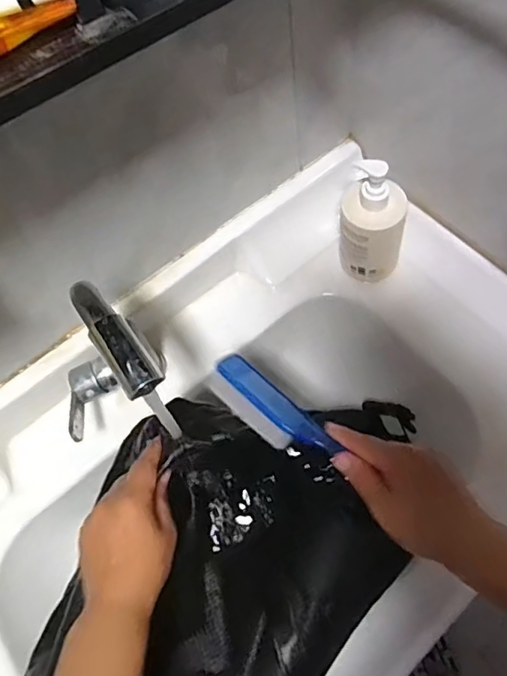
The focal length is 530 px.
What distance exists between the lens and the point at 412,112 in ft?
1.91

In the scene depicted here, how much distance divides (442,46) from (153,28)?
341 mm

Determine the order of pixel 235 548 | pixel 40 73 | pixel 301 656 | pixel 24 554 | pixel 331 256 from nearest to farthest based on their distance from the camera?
pixel 40 73 → pixel 301 656 → pixel 235 548 → pixel 24 554 → pixel 331 256

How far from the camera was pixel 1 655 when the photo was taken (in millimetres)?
605

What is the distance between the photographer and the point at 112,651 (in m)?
0.39

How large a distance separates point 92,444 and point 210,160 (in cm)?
37.2

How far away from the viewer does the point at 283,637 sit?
0.50 meters

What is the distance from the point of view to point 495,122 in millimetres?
510

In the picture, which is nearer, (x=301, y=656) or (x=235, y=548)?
(x=301, y=656)

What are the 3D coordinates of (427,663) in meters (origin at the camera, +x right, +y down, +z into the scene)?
(0.363, 0.655, 1.152)

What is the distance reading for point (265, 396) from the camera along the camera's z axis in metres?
0.49

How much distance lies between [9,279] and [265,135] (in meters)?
0.32

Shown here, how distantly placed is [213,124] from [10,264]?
0.825ft

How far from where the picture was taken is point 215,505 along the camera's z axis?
21.96 inches

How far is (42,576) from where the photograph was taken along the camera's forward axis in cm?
61.6

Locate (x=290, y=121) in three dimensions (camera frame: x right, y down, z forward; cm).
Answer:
(4.6, -26.3, 61.4)

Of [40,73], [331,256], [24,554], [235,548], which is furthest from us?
[331,256]

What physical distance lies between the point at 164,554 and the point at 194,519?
0.11 metres

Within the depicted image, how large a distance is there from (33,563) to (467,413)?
0.51 m

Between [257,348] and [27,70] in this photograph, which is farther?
[257,348]

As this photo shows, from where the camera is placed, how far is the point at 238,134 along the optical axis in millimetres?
587

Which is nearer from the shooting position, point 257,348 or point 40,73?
point 40,73

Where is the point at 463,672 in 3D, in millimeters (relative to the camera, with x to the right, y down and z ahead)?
(429, 662, 1130)
